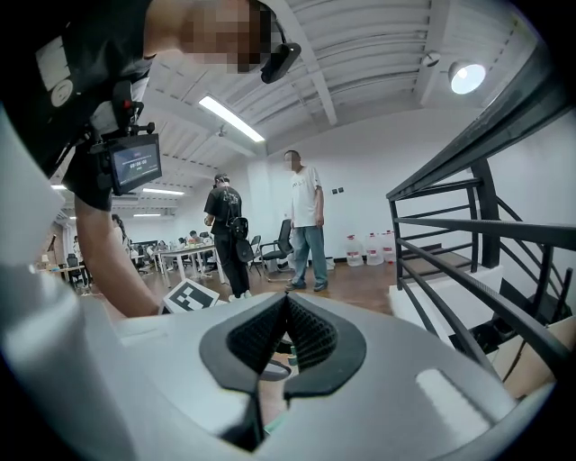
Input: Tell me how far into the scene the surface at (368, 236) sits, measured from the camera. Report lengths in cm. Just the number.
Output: 192.3
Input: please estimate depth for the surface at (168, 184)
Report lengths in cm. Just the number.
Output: 326.9
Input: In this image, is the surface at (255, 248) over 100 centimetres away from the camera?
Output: Yes
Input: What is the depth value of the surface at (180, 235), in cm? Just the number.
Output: 444.6
